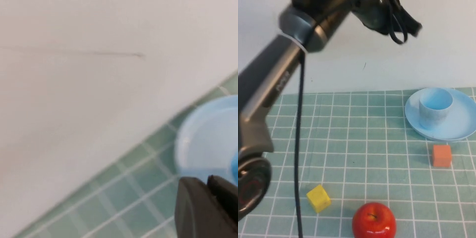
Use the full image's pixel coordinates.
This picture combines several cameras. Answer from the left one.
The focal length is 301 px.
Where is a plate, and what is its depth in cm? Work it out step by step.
Pixel: (205, 143)
Edge pixels: (209, 101), (209, 174)
Span in the image = 174 − 101 = 73 px
Real span ≈ 10.6 cm
Distance from the camera = focal length × real span / span in the image = 301 × 10.6 / 73 = 43.7 cm
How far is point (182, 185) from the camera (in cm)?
10.9
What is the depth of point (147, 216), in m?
0.410
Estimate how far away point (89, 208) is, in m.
0.431
